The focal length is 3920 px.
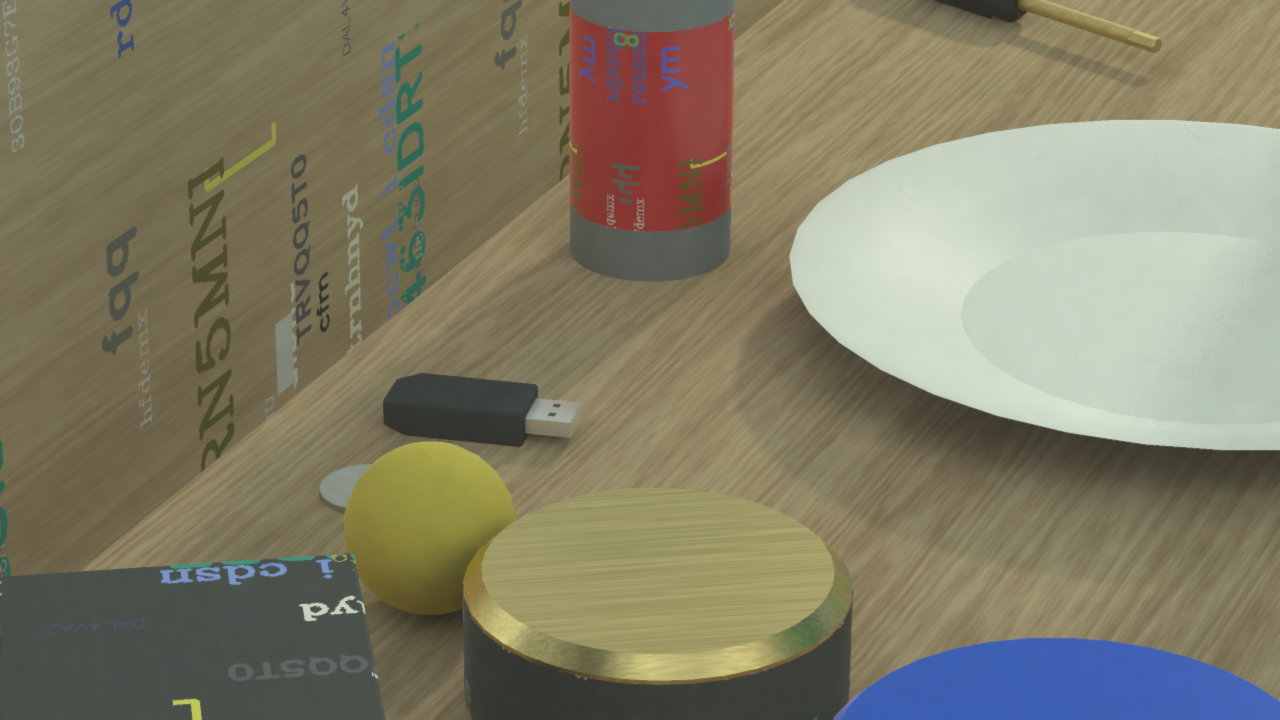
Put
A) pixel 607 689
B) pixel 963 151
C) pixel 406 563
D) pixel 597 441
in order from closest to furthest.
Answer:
pixel 607 689 < pixel 406 563 < pixel 597 441 < pixel 963 151

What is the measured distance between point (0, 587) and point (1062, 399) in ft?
1.058

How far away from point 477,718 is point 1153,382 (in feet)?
0.803

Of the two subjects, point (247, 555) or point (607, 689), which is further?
point (247, 555)

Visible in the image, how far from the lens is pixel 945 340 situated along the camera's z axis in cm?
102.9

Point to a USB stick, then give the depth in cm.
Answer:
(475,410), 98.4 cm

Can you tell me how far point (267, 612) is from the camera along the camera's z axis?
0.778 m

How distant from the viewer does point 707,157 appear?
1071mm

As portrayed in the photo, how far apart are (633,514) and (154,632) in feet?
0.471

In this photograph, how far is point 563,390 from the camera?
1.017m

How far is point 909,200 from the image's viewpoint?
109.5 centimetres

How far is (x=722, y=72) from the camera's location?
1066 millimetres

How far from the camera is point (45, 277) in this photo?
4.315 feet

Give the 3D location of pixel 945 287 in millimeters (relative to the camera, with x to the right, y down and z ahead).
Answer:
(83, -20, 1063)

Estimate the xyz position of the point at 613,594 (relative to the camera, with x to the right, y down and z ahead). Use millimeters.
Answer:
(-6, 50, 843)

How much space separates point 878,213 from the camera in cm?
108.4

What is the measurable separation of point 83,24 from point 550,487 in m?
0.405
